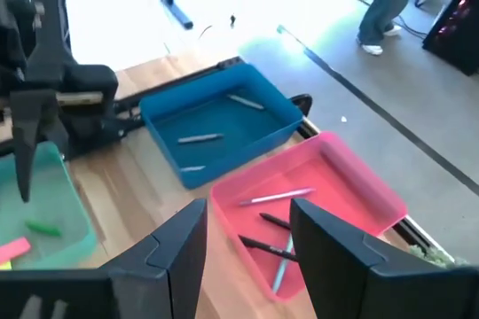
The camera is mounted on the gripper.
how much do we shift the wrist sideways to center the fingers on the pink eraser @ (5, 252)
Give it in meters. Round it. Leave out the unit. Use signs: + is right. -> -0.32
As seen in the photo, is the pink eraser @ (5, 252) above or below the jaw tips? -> below
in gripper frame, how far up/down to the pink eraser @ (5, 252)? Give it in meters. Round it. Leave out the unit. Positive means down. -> 0.21
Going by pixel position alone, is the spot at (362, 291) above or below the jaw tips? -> below
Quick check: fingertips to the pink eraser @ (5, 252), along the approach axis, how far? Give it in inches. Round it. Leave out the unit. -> 9
